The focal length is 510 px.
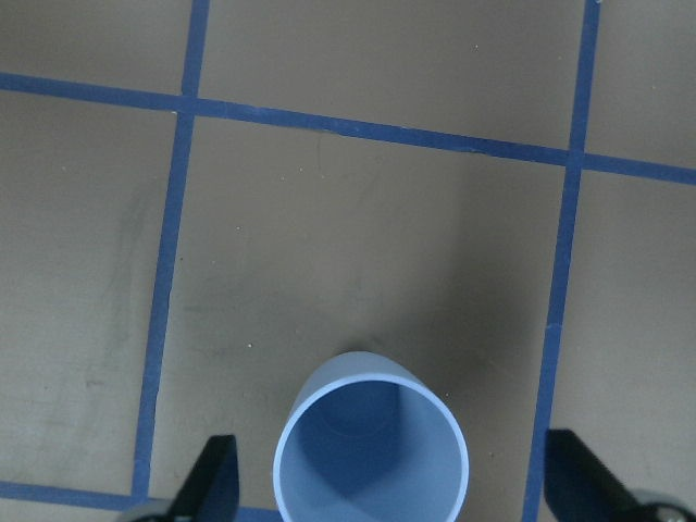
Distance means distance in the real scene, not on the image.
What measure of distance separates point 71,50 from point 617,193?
33.6 centimetres

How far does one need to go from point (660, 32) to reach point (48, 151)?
1.230ft

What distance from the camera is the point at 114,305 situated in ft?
0.975

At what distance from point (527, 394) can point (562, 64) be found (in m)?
0.202

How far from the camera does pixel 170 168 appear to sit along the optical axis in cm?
29.7

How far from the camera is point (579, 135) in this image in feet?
1.011

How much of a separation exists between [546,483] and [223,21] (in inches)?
11.28

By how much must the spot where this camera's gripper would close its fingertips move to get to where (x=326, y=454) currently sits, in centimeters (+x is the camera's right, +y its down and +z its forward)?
(-2.5, 4.9, 12.0)

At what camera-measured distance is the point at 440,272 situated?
306 mm

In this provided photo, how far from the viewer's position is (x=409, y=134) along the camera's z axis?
30.3cm

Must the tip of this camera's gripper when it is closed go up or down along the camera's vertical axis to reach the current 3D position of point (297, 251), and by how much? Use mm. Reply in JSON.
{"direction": "up", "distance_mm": 63}

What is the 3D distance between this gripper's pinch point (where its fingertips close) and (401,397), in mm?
144

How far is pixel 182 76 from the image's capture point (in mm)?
296

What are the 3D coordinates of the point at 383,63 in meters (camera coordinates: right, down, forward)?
(0.020, -0.118, 0.302)

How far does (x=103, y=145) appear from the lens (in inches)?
11.61

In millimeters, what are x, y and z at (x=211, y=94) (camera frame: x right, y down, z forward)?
(-82, -98, 297)

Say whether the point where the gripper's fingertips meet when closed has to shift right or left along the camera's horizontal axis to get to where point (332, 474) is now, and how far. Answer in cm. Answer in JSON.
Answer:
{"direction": "left", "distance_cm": 2.1}

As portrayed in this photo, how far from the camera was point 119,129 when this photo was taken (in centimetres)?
29.5

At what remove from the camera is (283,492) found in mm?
201

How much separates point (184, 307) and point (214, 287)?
2.1 centimetres

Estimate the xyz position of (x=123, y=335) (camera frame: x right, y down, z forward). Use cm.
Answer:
(-13.4, 4.4, 29.8)

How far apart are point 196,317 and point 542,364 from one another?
211mm
